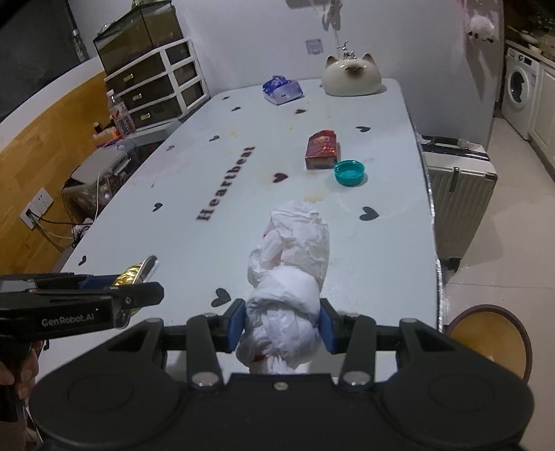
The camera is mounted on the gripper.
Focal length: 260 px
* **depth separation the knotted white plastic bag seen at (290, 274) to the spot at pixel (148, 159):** 52.0 cm
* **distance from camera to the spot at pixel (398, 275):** 27.4 cm
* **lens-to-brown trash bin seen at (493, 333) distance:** 43.5 cm
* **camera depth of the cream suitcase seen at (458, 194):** 72.0 cm
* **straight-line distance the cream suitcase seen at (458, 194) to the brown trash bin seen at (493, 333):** 48.3 cm
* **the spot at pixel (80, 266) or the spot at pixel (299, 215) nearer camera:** the spot at pixel (299, 215)
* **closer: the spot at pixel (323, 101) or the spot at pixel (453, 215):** the spot at pixel (323, 101)
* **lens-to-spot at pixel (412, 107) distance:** 75.4 cm
